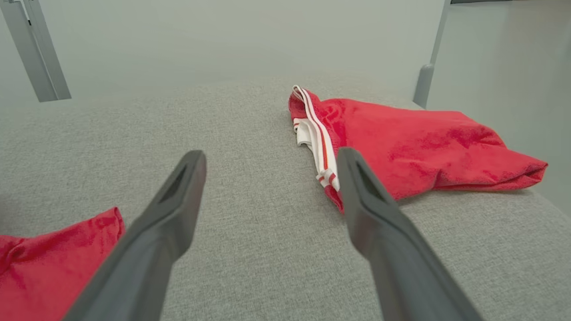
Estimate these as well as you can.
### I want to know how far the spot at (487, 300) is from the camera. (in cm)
About 23 centimeters.

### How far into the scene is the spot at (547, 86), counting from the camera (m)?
About 1.96 meters.

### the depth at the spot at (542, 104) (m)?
About 1.79 meters.

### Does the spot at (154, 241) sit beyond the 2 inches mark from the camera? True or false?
True.

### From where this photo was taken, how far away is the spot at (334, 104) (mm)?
About 385 millimeters.

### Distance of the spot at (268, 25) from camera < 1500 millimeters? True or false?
True.

